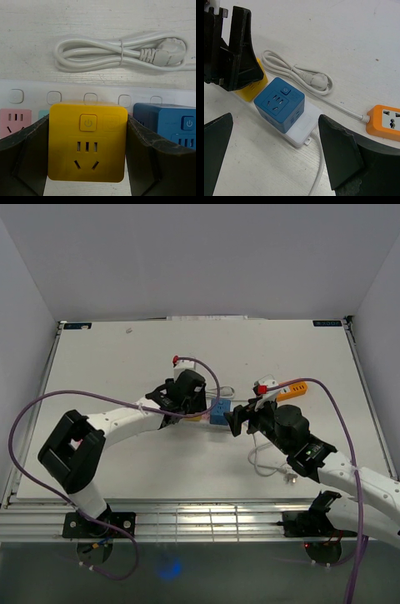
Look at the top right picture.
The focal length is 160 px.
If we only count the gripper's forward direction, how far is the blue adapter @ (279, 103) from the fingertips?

Ignoring sideways offset, the blue adapter @ (279, 103) is ahead of the fingertips along the approach axis by 0.068 m.

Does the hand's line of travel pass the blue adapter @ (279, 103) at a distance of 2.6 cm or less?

No.

